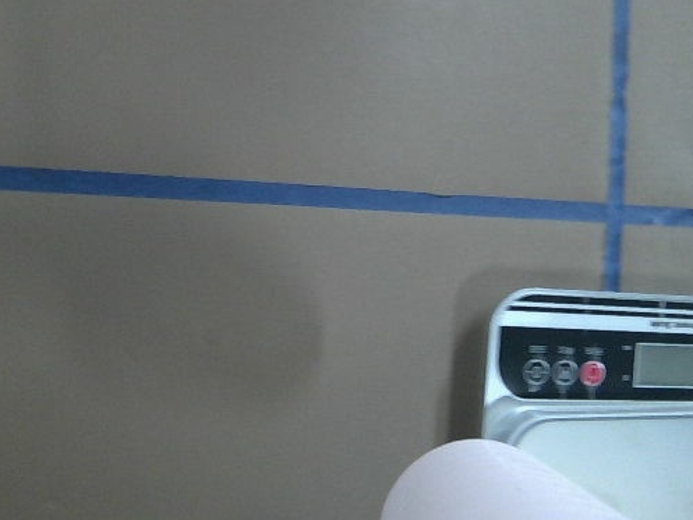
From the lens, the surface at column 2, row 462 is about 10.3 inches away.
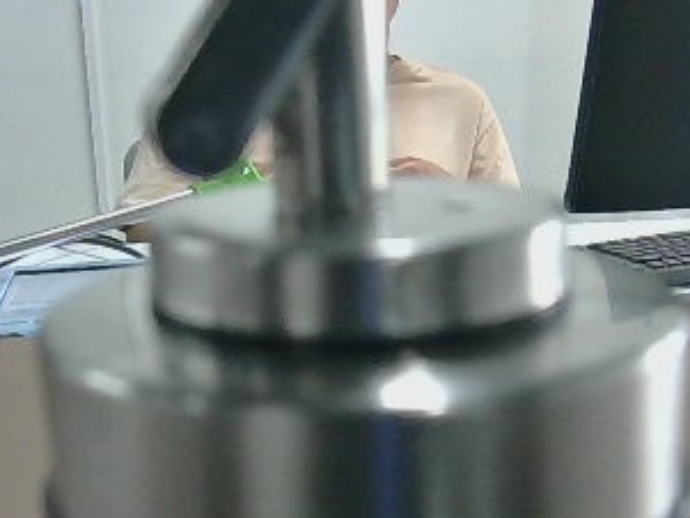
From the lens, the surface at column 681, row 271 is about 41.9 inches away.
